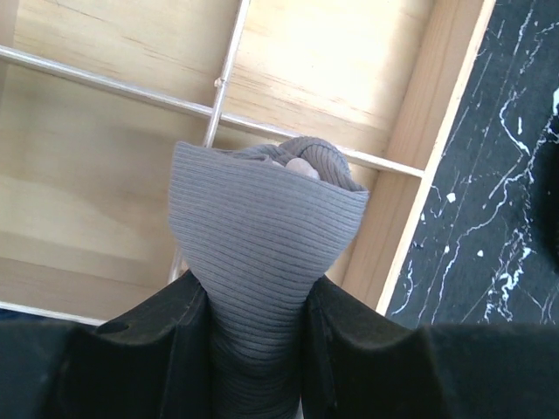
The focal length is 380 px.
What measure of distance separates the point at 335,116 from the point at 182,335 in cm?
18.3

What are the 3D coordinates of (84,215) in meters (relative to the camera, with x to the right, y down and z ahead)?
(-0.109, 0.003, 0.206)

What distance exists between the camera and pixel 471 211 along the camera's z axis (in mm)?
260

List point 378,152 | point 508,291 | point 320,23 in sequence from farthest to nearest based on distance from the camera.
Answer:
point 508,291 > point 378,152 > point 320,23

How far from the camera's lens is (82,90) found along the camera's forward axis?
19.4 centimetres

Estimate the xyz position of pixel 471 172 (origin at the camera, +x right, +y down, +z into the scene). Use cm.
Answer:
(12.7, -2.5, 25.4)

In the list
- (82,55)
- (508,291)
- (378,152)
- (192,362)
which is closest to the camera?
(192,362)

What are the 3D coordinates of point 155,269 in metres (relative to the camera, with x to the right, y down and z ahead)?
(-0.074, 0.035, 0.220)

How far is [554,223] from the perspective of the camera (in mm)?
275

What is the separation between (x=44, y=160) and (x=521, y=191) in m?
0.301

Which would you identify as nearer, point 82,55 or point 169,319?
point 169,319

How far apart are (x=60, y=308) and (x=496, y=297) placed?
28.3cm

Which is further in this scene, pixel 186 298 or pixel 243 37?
pixel 243 37

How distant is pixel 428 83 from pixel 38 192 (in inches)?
8.76

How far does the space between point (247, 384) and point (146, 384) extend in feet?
0.179

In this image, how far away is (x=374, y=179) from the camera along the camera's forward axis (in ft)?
0.781

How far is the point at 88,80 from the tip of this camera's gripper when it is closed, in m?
0.103

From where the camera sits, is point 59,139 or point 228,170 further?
point 59,139

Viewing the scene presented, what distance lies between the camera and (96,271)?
213 mm

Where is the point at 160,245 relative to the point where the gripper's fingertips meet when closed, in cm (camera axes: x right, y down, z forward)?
(-6.1, 0.2, 6.9)

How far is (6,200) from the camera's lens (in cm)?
19.6

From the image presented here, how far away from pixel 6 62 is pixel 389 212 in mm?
216

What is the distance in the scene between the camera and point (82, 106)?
0.640ft

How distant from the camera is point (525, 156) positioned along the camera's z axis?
260mm

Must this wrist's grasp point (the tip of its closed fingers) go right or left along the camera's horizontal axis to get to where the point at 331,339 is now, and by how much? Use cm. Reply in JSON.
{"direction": "right", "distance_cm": 1.8}

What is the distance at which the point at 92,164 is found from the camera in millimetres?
202

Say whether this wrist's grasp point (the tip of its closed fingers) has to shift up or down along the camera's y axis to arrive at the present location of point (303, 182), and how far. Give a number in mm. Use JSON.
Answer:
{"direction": "up", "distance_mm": 25}
